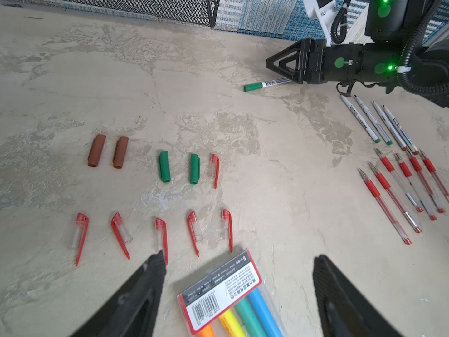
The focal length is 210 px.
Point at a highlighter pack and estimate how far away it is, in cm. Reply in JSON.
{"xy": [222, 294], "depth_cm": 23.8}
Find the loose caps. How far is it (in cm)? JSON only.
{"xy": [164, 167], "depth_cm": 29.5}
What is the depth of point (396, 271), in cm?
33.6
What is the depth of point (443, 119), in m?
0.60
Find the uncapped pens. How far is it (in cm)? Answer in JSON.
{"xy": [405, 189], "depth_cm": 42.4}
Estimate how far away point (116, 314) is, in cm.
6.1
